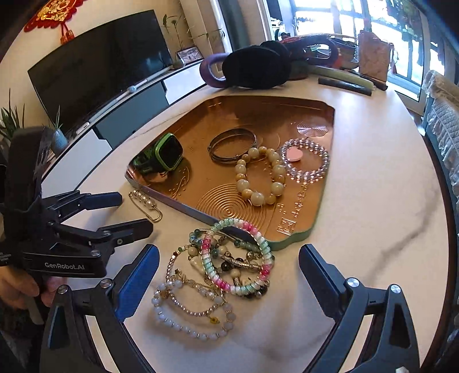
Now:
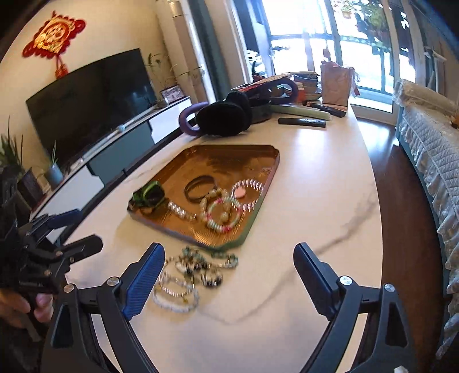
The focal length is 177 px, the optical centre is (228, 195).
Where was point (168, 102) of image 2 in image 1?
[184, 63]
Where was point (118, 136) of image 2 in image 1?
[128, 96]
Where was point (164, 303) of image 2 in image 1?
[177, 322]
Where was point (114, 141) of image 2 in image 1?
[124, 101]
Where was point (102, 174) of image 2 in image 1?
[110, 137]
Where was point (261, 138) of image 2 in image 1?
[303, 95]
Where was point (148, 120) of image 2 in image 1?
[162, 81]
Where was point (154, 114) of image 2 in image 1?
[169, 74]
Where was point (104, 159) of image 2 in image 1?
[112, 121]
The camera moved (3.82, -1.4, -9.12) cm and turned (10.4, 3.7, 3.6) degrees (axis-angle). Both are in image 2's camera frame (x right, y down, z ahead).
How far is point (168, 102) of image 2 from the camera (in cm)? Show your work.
Same point in image 1: (184, 63)
Lens distortion: too large to triangulate
Depth by eye ≈ 141.7 cm
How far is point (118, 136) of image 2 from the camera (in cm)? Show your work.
Same point in image 1: (128, 96)
Lens distortion: too large to triangulate
Depth by eye ≈ 109.0 cm
